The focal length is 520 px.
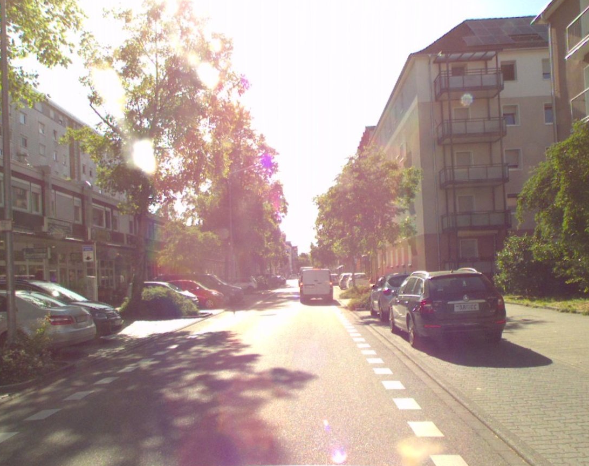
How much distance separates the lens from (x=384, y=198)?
72.2 feet

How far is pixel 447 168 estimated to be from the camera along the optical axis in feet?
105

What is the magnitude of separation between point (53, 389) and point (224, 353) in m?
3.41

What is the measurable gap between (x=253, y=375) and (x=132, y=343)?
22.1 ft

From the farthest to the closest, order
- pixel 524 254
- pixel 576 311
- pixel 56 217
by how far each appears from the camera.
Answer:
pixel 56 217 > pixel 524 254 > pixel 576 311

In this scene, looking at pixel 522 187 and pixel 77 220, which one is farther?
pixel 77 220

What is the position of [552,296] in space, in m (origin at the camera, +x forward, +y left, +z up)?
(19.13, -9.39, -2.32)

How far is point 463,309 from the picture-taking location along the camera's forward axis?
9.50m

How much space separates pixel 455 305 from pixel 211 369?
455 cm

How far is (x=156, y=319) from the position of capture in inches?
836

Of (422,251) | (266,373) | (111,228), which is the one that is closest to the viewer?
(266,373)

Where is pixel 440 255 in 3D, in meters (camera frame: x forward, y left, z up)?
(33.42, -9.23, -1.45)

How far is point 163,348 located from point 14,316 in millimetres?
4002

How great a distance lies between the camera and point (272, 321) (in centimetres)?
1761

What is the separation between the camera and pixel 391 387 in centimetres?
692

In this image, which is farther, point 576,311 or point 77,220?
point 77,220

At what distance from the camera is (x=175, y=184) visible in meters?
20.8

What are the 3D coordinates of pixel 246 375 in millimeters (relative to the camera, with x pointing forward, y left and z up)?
(7891, 746, -2172)

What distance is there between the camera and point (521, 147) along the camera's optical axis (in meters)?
33.9

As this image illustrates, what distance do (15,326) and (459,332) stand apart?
8713mm

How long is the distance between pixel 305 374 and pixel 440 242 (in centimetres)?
2734

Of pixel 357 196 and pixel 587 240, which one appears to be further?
pixel 357 196

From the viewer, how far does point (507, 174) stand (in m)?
31.9
